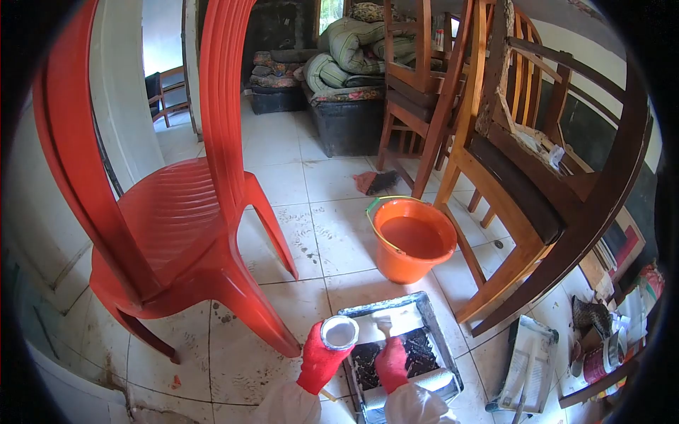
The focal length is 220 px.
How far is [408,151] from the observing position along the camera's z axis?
1.332 m

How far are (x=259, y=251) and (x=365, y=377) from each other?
1.825 ft

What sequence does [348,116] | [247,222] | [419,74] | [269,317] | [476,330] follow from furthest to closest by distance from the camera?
[348,116]
[247,222]
[419,74]
[476,330]
[269,317]

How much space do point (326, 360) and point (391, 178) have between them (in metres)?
0.988

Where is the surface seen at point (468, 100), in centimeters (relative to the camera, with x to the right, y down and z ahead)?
(39.1, -36.3, 50.0)

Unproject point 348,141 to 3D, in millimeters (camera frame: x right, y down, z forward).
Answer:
(58, -463, 1219)

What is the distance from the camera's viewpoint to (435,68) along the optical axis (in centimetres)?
97.7

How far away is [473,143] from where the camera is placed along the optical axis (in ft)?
1.737

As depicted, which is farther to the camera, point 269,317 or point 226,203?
point 269,317

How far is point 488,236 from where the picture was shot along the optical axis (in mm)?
894

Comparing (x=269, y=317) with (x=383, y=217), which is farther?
(x=383, y=217)

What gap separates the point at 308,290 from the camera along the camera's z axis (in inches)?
26.74

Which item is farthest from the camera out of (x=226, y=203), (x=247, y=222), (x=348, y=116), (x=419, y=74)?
(x=348, y=116)

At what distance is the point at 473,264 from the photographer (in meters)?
0.551

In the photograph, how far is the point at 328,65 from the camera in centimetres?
103.1

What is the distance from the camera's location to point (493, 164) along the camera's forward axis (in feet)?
1.482

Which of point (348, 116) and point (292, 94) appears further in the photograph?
point (292, 94)

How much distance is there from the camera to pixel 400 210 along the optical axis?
691 mm

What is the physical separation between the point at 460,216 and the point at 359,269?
2.172 ft

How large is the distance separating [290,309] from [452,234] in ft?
1.853

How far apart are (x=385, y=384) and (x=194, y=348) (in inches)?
21.59

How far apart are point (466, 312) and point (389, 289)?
275mm

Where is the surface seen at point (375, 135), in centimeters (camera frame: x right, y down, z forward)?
(21.5, -49.6, 119.4)
